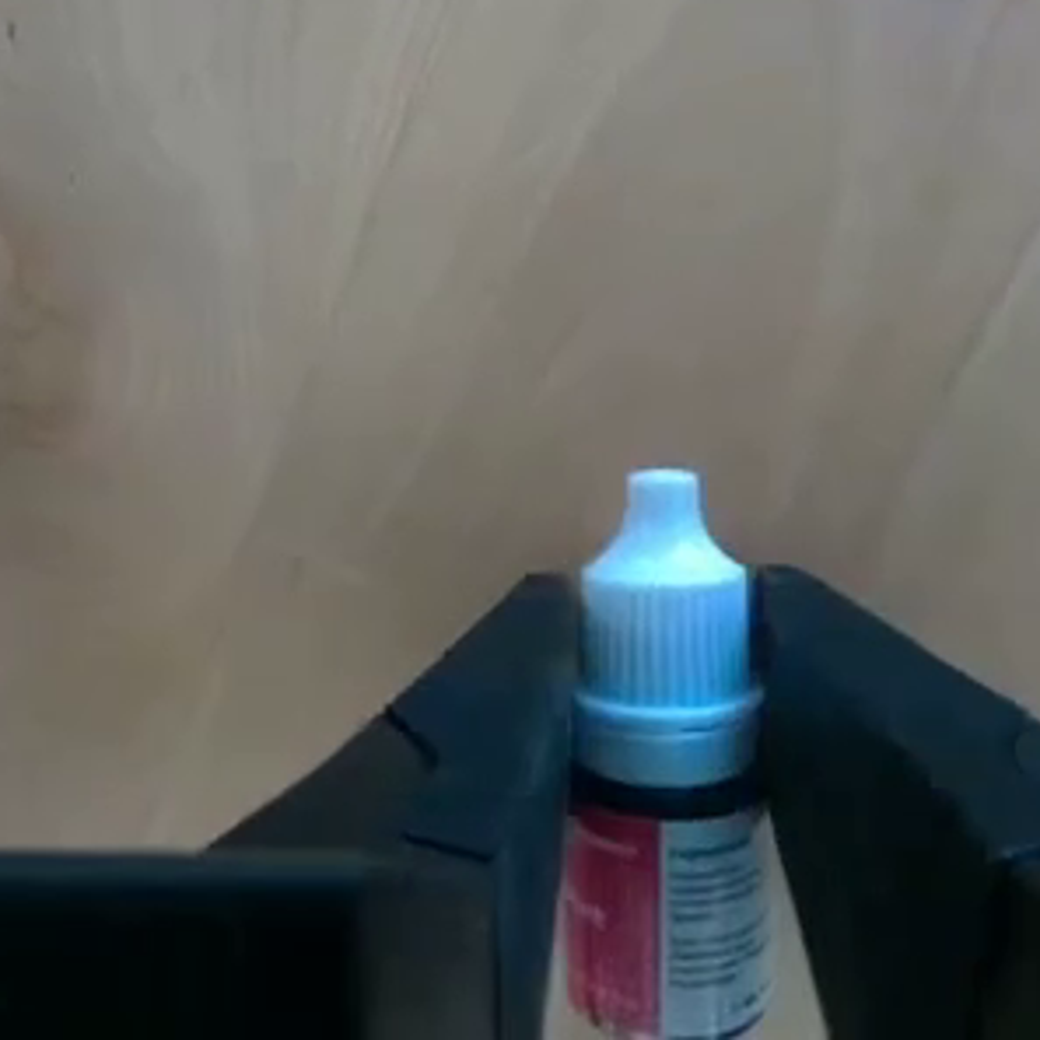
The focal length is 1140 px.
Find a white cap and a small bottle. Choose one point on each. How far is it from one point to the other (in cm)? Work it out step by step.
White cap: pixel (670, 702), depth: about 9.2 cm
Small bottle: pixel (663, 835), depth: about 9.3 cm
Difference across the image: about 1.1 cm
Depth difference = 9.3 - 9.2 = 0.1 cm
Total distance = sqrt(difference across the image^2 + depth difference^2) = sqrt(1.1^2 + 0.1^2) = 1.1 cm
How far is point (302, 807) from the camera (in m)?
0.06
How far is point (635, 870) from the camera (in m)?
0.09
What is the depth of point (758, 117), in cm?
10.2
